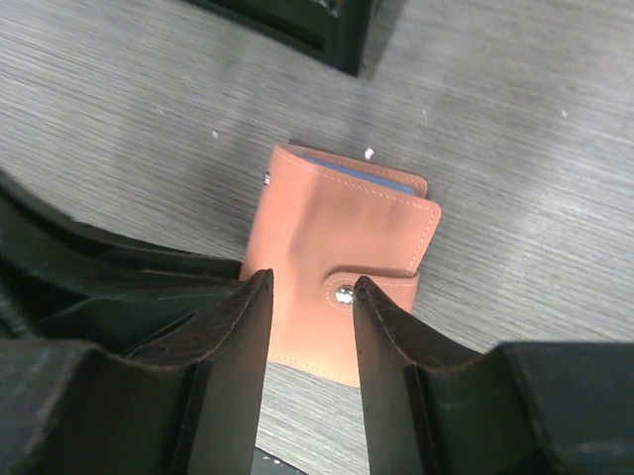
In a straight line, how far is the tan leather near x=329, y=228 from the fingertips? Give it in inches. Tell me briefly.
1.2 in in a straight line.
